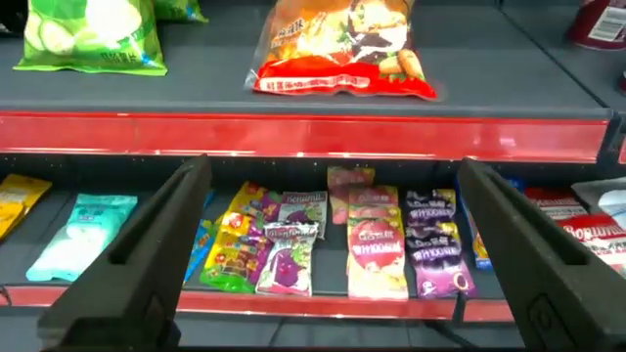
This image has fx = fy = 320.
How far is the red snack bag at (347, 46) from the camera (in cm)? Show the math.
True size ≈ 15.6 cm
Endpoints: (258, 44), (415, 49)
Apparent size = √((415 - 258)² + (49 - 44)²) = 157 px
Distance = focal length · true size / apparent size = 320 · 15.6 / 157 = 31.8 cm
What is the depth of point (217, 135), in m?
0.301
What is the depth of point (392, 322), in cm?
93.9
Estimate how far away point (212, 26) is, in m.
0.439
